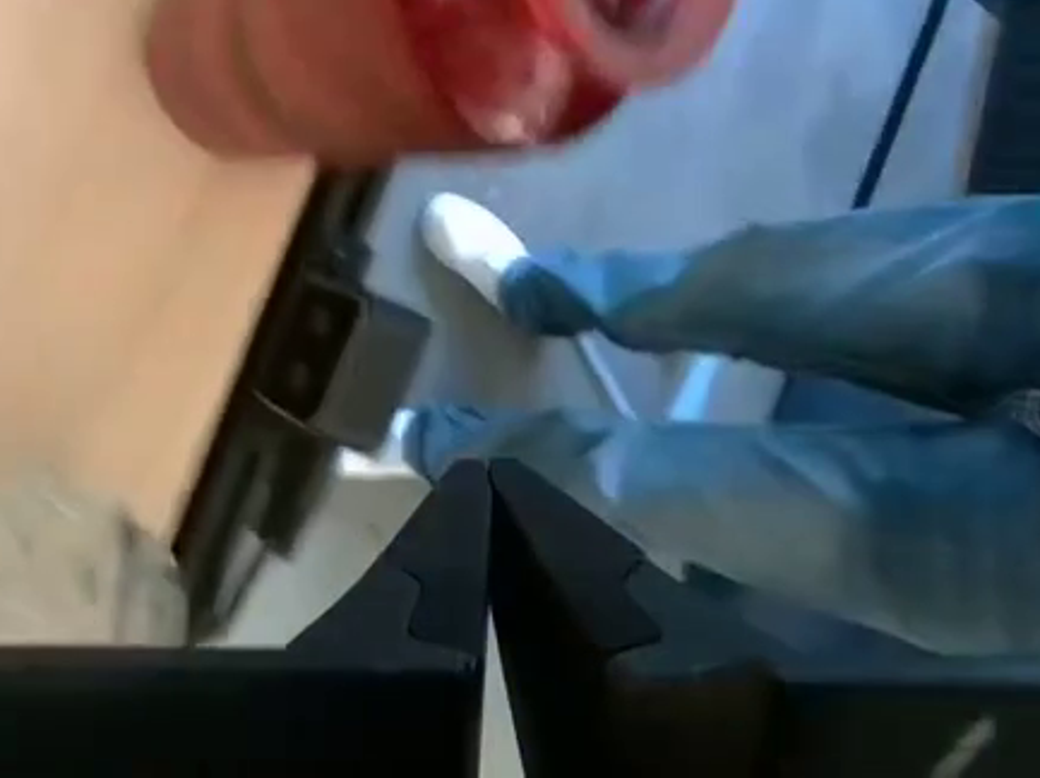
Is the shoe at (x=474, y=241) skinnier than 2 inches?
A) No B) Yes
A
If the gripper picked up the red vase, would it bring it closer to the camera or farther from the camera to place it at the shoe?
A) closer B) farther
B
